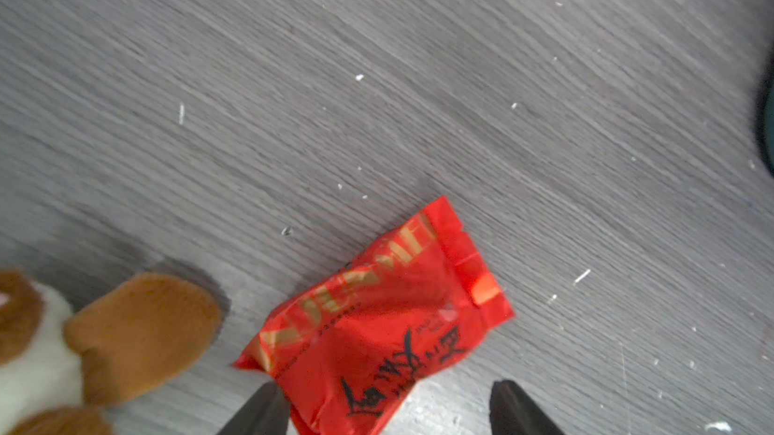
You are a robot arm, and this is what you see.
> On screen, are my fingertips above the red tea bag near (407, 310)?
nope
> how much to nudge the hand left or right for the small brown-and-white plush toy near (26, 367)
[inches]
4 to the left
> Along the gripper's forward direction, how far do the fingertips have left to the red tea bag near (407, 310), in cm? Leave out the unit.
2
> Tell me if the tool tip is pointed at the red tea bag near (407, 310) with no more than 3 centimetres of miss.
yep
